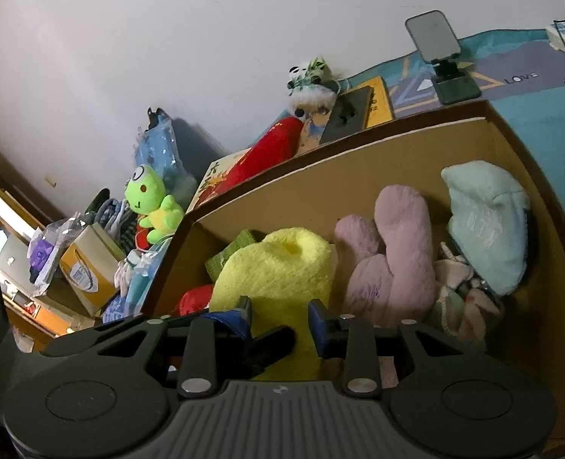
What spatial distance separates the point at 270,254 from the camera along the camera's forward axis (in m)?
0.159

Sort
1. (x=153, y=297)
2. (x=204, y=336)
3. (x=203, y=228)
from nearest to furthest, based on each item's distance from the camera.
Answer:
(x=204, y=336) → (x=153, y=297) → (x=203, y=228)

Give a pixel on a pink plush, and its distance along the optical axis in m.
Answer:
[392, 261], 0.172 m

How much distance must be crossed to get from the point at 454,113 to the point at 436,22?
0.278 meters

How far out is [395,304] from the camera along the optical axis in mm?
153

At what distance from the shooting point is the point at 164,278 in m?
0.270

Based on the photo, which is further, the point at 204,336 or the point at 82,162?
the point at 82,162

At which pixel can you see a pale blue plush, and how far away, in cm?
(486, 225), 14.7 cm

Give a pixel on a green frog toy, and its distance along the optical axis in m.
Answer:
[152, 204], 0.589 m

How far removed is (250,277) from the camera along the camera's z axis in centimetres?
14.9

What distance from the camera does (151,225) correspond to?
639 mm

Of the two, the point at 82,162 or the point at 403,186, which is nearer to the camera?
the point at 403,186

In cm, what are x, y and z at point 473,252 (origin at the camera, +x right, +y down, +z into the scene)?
(12.8, 1.5, 15.8)

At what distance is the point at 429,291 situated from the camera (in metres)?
0.148

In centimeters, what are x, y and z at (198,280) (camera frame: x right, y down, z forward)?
(-9.3, 5.6, 29.9)

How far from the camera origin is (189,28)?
1.563 ft

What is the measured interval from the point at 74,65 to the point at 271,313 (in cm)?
94.5

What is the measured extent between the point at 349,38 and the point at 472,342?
52.7 centimetres

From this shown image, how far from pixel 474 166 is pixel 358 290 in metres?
0.114

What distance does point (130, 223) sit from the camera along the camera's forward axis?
805 mm
